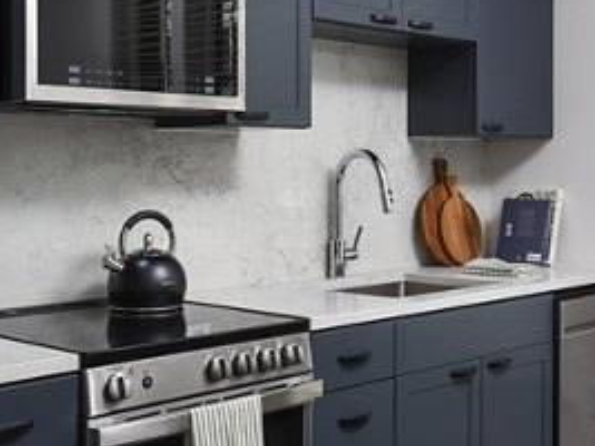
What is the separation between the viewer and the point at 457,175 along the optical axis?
409 centimetres

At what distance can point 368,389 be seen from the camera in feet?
9.28

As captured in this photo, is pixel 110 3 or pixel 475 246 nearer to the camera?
pixel 110 3

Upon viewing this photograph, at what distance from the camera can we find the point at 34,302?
9.25 feet

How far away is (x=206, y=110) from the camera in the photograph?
272 cm

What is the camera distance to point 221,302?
2.97m

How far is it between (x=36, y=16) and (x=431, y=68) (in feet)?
5.89

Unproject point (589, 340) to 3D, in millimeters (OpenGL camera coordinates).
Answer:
(1019, -410, -3588)

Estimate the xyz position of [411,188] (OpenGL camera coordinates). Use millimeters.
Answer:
(428, 130, -3904)

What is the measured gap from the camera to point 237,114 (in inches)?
113

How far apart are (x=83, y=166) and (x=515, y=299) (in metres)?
1.39

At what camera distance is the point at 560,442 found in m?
3.51

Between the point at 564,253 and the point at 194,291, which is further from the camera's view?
the point at 564,253

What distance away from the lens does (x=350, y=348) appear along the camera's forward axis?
9.07 ft

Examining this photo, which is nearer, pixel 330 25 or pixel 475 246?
pixel 330 25

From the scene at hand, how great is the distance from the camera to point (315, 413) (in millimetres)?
2684

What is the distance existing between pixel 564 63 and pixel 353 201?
1.03 meters

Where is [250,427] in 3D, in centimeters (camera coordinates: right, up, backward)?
(-10, -47, -244)

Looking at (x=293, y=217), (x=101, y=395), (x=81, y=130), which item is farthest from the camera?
(x=293, y=217)

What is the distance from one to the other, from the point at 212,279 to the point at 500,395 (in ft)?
3.18

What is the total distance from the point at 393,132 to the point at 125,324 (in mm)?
1577

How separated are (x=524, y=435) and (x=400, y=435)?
0.64 meters

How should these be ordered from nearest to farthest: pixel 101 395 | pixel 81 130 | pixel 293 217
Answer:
pixel 101 395 < pixel 81 130 < pixel 293 217
